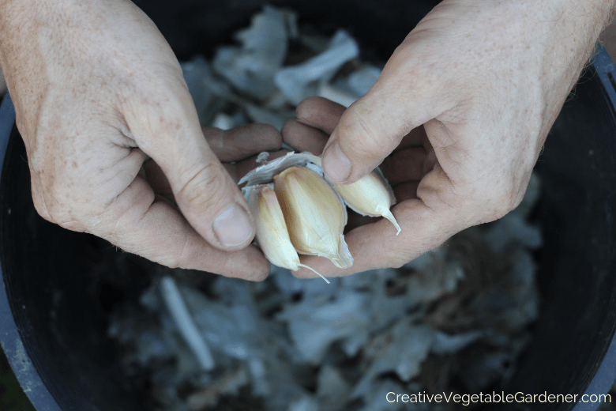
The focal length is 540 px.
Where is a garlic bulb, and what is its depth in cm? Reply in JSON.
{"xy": [309, 208], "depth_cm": 18.1}
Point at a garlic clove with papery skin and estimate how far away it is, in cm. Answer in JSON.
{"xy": [313, 215], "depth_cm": 18.0}
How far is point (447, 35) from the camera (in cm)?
15.3
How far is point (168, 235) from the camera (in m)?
0.171
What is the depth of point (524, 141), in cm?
16.3
